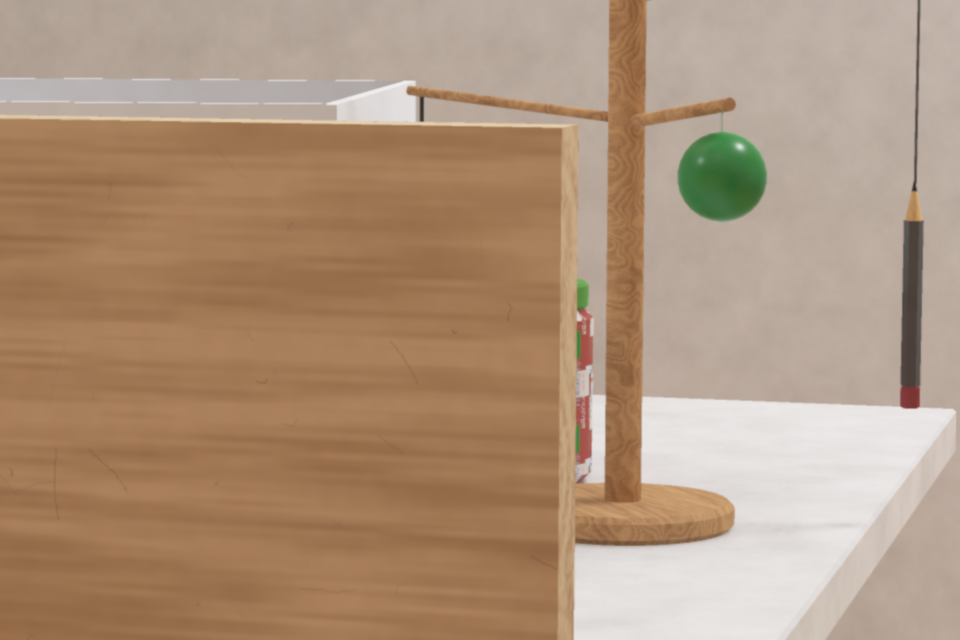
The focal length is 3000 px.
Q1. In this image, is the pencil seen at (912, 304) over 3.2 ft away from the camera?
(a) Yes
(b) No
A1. a

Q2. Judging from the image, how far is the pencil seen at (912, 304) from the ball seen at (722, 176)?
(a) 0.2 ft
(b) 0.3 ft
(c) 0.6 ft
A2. c

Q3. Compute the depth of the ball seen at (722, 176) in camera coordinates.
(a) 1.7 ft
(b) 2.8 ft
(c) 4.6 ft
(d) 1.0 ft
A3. c

